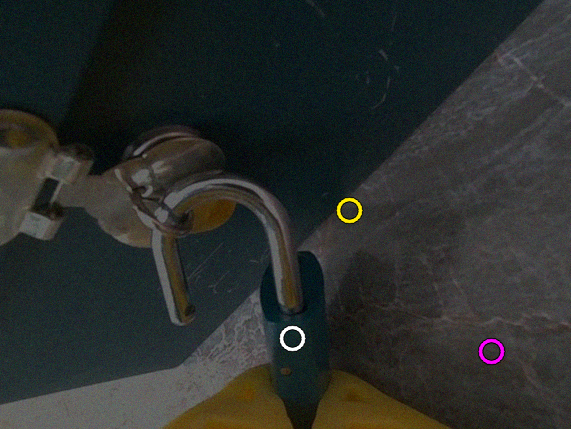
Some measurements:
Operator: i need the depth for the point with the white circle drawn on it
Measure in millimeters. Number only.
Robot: 74
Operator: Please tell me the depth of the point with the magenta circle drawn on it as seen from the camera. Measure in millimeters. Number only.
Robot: 72
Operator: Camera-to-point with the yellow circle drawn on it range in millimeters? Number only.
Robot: 95
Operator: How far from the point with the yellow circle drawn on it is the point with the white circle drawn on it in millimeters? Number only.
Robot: 33
